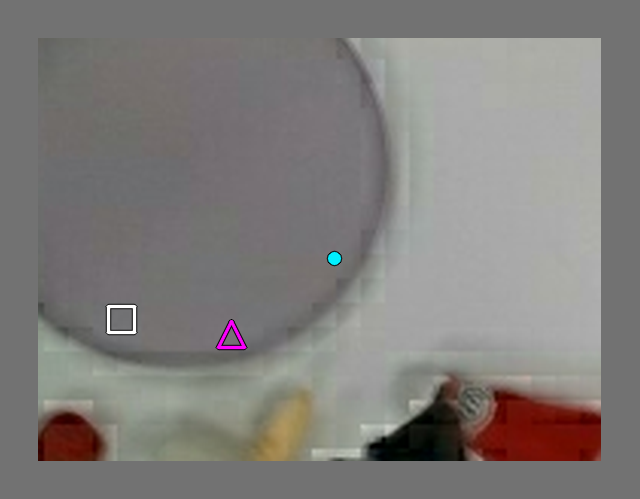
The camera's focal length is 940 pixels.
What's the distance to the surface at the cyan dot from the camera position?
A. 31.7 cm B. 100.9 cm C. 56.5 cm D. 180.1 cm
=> C
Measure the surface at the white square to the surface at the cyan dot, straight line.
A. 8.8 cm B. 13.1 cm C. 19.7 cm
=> B
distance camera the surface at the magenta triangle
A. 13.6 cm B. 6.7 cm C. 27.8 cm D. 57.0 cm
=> D
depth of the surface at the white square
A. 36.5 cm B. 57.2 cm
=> B
